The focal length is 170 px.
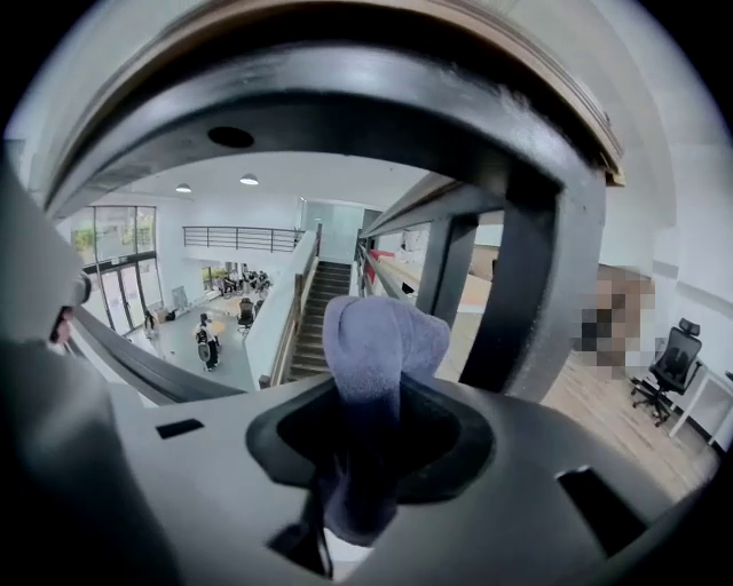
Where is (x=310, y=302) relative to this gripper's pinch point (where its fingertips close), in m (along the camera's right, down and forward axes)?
(-1.641, 0.390, 4.617)

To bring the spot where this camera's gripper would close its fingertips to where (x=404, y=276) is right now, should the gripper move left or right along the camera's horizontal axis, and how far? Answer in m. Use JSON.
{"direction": "right", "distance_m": 0.225}

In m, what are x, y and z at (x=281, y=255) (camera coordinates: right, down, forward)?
(-3.170, -1.126, 5.776)

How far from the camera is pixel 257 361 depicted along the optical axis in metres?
2.360

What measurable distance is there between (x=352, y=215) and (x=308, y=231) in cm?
311.7

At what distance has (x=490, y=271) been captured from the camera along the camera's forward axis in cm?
438.2

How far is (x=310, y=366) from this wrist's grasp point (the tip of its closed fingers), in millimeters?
4148

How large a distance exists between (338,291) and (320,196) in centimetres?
321.5

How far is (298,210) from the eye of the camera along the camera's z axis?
5.951 meters

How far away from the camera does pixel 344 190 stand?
17.314 ft

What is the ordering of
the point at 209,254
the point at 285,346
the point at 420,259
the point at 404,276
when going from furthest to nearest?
1. the point at 209,254
2. the point at 285,346
3. the point at 420,259
4. the point at 404,276

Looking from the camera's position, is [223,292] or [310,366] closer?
[310,366]

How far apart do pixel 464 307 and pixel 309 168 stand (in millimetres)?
6182

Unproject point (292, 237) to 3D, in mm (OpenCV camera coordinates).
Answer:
(-2800, -1813, 5883)

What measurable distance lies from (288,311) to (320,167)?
460.9cm

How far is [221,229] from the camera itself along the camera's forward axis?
5330 mm

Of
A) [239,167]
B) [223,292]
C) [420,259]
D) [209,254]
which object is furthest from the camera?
[223,292]

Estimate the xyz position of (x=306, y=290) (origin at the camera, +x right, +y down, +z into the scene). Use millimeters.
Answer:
(-1815, 89, 4813)

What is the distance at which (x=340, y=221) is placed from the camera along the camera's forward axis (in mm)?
7242

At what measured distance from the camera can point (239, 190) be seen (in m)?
4.807

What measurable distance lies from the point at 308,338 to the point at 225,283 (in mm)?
8338

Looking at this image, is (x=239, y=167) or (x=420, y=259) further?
(x=239, y=167)

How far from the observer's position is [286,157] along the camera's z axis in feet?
14.799

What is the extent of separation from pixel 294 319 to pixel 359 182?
468.8 cm

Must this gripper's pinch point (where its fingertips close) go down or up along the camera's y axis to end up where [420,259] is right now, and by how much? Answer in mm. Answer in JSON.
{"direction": "up", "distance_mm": 323}

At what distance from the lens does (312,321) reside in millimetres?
4377

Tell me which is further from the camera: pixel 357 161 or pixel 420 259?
pixel 357 161
